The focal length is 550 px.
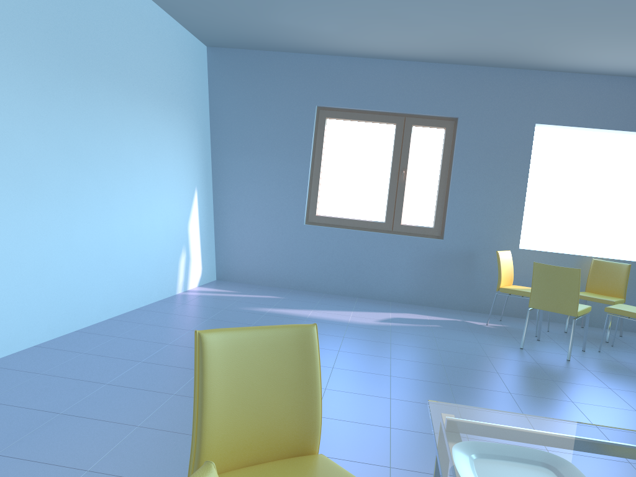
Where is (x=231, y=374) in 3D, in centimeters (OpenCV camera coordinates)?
(-21, 32, 132)

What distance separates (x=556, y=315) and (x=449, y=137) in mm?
2121

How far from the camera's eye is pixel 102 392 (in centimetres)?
263

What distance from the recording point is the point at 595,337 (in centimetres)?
510

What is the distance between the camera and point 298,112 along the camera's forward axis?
229 inches

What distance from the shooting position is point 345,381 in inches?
124

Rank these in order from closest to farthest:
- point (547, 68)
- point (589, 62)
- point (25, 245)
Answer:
point (25, 245)
point (589, 62)
point (547, 68)

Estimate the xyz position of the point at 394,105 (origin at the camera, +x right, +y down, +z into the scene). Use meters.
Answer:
(0.79, -1.37, 5.69)

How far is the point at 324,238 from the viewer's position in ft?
19.3

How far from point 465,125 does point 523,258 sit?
1.48 metres

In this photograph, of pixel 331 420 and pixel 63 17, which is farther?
pixel 63 17

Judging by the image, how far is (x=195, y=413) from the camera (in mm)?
1262

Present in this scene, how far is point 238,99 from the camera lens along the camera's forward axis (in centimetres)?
590

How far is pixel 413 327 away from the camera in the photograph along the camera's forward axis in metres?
4.72

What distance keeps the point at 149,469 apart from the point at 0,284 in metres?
1.52

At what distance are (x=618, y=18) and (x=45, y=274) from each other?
418 cm

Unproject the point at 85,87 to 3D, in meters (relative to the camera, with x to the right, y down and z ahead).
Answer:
(-1.49, -0.97, 3.53)

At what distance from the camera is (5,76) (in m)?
2.80

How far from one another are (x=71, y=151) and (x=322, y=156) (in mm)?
2991

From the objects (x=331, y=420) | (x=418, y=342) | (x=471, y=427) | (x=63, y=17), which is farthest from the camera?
(x=418, y=342)

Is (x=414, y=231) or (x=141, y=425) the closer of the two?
(x=141, y=425)

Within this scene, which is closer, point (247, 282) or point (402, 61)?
point (402, 61)

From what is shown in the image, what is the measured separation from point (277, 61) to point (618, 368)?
4262mm
